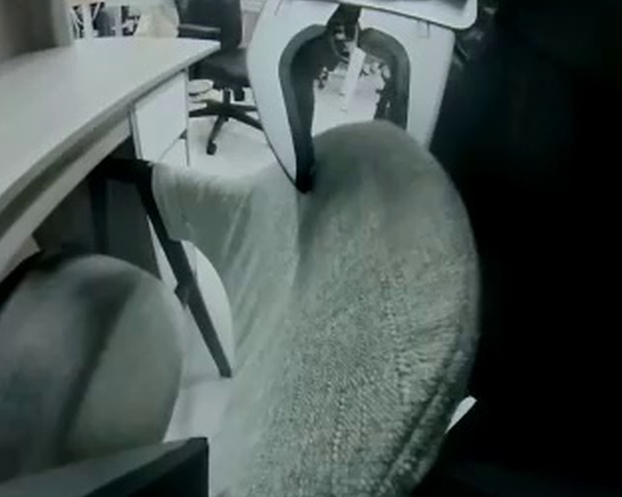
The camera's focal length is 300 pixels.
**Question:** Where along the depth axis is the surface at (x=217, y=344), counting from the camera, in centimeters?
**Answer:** 71.0 centimeters or so.

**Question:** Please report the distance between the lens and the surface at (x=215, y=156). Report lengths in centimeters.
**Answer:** Around 161.3 centimeters.

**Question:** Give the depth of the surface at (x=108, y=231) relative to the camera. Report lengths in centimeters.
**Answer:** The surface at (x=108, y=231) sits about 55.2 centimeters away.

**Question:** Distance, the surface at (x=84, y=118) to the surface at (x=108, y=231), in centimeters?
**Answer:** The distance is about 34.0 centimeters.

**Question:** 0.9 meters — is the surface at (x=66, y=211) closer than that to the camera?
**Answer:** Yes

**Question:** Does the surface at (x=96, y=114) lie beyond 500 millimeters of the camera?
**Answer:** No

